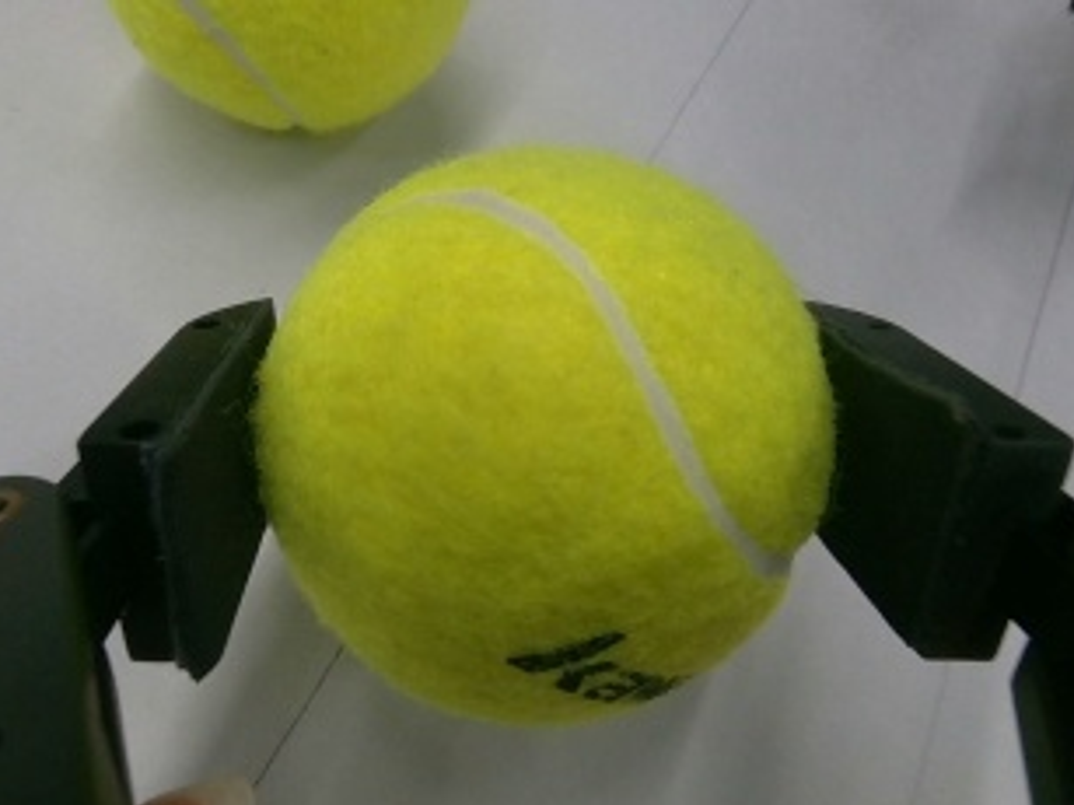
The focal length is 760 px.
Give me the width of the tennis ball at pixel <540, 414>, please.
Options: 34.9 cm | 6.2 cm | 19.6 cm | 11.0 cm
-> 6.2 cm
